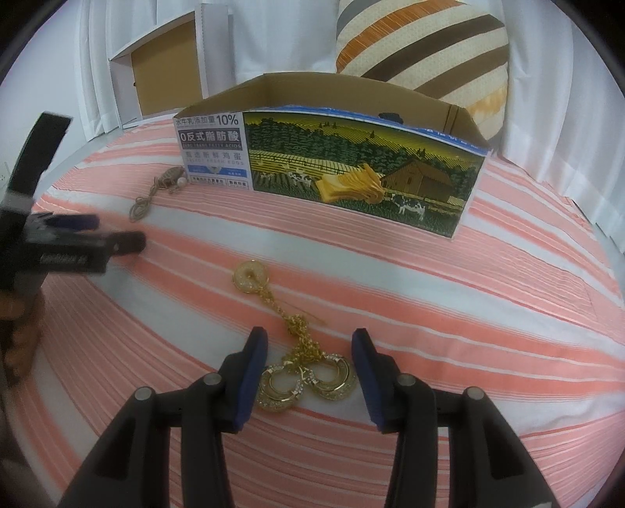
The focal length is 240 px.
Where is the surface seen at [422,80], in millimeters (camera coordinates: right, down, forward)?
(214, -357, 308)

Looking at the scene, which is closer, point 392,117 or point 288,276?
point 288,276

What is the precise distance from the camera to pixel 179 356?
0.11 m

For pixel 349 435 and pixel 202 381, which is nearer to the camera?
pixel 202 381

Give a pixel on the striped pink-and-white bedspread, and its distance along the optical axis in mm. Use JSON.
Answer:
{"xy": [488, 313], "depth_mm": 134}

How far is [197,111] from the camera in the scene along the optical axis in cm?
20.0

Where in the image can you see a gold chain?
(299, 332)

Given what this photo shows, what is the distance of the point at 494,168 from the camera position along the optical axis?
1.062 ft

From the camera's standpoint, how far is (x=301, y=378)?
11.1cm

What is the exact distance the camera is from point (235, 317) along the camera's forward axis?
132 mm

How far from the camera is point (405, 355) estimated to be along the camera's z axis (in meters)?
0.12

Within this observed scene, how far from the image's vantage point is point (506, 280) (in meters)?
0.15

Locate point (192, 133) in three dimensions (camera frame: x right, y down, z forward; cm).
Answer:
(-10.8, -12.7, 17.8)

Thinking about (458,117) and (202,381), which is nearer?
(202,381)

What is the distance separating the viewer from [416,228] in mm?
184

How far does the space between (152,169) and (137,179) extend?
28 millimetres

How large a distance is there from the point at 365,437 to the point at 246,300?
10.1 centimetres

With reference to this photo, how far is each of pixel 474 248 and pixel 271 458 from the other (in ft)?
0.70

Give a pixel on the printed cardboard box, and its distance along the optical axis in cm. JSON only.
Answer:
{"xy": [363, 168], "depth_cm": 16.2}

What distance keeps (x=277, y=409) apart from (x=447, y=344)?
0.335 feet
